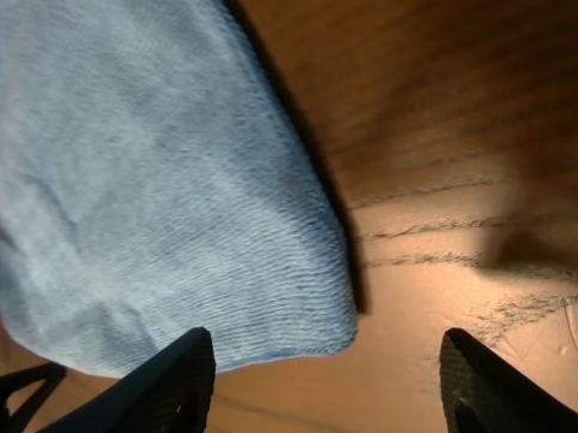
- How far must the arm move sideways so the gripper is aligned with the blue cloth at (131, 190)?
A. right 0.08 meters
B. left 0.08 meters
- B
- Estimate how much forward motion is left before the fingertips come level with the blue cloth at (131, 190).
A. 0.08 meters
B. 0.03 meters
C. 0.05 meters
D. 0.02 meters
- A
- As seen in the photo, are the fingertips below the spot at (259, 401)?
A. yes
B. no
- B
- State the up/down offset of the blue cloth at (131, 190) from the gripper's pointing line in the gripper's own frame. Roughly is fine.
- up 0.01 meters
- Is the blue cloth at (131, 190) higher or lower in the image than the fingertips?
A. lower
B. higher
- B
